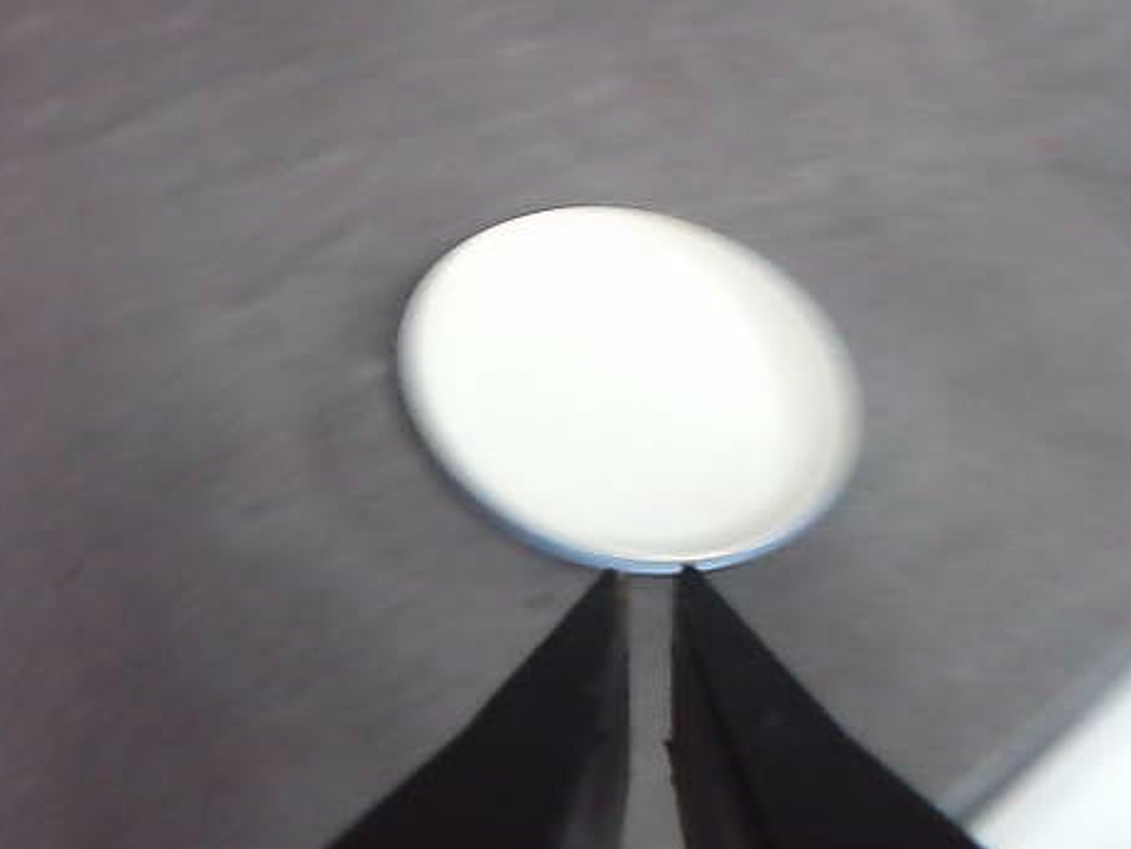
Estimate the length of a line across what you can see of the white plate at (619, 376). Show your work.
Physical span ≈ 22.4 cm
Edge pixels: (398, 360), (858, 418)
Span in pixels = √((858 - 398)² + (418 - 360)²) = 464 px
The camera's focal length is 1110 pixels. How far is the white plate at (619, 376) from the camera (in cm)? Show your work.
Distance = focal length · physical span / span in pixels = 1110 · 22.4 / 464 = 53.6 cm
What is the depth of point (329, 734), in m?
0.417
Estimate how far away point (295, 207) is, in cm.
57.0
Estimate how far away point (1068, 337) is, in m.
0.611
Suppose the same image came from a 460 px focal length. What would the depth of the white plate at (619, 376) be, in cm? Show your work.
Distance = focal length · physical span / span in pixels = 460 · 22.4 / 464 = 22.2 cm
